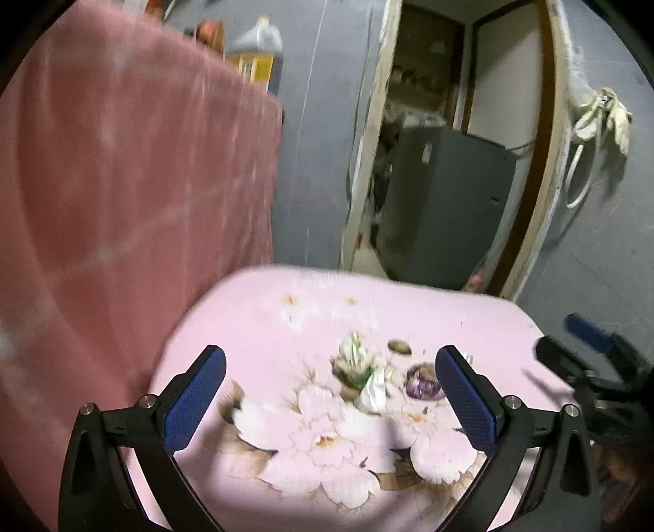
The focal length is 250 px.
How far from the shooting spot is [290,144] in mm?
564

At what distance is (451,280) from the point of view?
122.7 centimetres

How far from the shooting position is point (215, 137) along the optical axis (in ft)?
0.655

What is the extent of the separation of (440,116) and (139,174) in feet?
6.863

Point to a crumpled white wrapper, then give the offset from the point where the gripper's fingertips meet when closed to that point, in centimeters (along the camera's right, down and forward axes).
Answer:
(374, 393), offset (3.2, 4.5, 2.6)

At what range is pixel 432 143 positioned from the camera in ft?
3.044

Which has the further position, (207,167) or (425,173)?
(425,173)

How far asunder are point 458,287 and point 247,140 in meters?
1.288

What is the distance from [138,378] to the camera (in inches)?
5.56

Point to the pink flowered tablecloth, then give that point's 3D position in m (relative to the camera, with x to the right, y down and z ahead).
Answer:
(286, 319), at (-0.038, 0.040, 0.225)

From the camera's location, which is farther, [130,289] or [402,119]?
[402,119]

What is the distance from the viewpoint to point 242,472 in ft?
0.336

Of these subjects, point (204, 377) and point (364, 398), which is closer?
point (204, 377)

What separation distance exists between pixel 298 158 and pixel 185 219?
1.533ft

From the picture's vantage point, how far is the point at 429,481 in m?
0.105

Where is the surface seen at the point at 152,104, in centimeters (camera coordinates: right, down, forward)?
(-10.4, -10.1, 9.4)

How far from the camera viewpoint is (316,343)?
0.685 ft

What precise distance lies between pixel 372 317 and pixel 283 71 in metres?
0.608

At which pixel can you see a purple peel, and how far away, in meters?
(423, 383), 0.181 meters

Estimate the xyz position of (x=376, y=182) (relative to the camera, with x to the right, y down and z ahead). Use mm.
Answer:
(318, -624, 1569)
